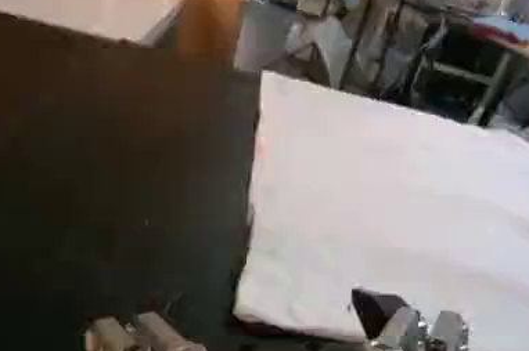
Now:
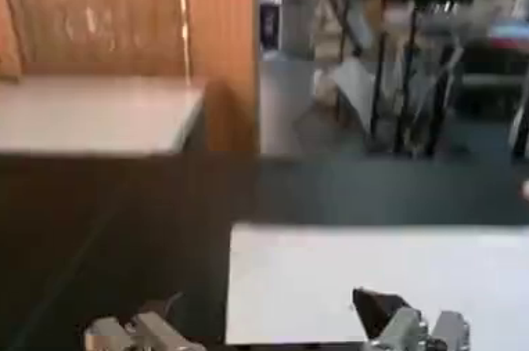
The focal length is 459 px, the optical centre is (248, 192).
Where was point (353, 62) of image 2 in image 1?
[335, 22]
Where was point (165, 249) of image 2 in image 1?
[118, 137]
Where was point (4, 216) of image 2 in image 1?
out of view
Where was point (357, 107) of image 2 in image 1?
[330, 67]
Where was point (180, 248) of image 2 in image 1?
[136, 139]
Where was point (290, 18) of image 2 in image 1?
out of view
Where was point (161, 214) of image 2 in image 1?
[118, 102]
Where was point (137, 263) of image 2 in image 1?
[84, 144]
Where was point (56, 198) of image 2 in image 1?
out of view
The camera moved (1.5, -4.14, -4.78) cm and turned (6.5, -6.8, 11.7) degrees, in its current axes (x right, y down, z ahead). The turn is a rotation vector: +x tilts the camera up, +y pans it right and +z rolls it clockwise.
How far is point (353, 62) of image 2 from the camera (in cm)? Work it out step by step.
Match in image 1: (335, 22)
Lens distortion: small
Corrected for the turn = (335, 22) rotated by (-6.5, 6.8, -11.7) degrees = (357, 56)
Disparity in y = 56 − 62 = -6 px, too small to triangulate
Estimated depth ≈ 360.9 cm
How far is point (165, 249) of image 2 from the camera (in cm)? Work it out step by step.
Match in image 1: (118, 137)
Lens distortion: small
Corrected for the turn = (118, 137) rotated by (-6.5, 6.8, -11.7) degrees = (172, 211)
Disparity in y = 211 − 249 = -38 px
Pixels from centre = 211 − 192 = 19 px
Depth = (focal length × move down − pixels from centre × move ahead) / disparity = (459 × (-4.14) − 19 × (-4.78)) / (-38) = (-1900.26 − (-90.82)) / (-38) = -1809.44 / (-38) = 47.6 cm
